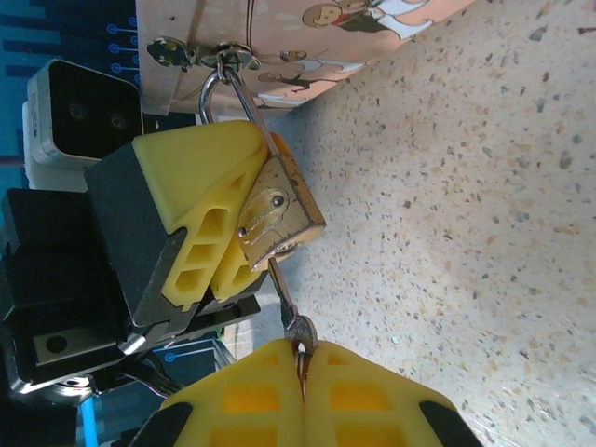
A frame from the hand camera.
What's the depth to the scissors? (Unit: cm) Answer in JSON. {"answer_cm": null}
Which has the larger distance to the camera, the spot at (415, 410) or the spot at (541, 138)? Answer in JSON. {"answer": "spot at (541, 138)"}
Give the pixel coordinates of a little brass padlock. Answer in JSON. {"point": [281, 209]}
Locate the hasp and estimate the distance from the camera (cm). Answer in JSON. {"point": [200, 51], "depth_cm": 12.7}
